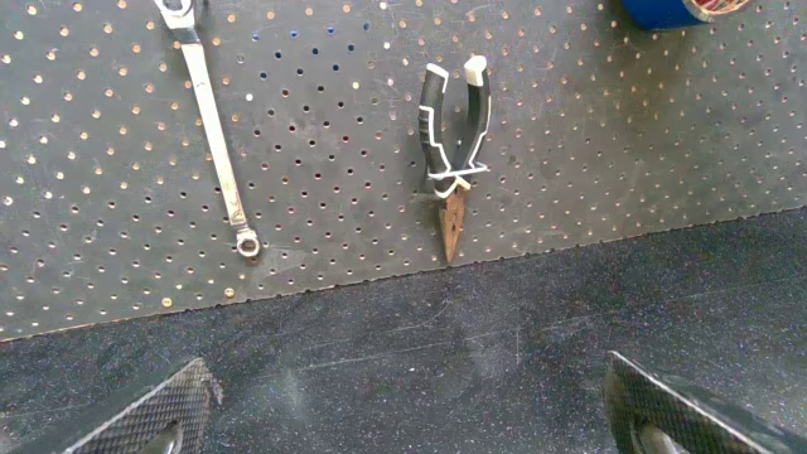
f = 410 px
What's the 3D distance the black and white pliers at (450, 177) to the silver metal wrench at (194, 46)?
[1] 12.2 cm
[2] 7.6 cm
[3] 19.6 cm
3

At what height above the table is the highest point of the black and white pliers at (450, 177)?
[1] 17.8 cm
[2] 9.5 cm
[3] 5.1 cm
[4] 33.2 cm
1

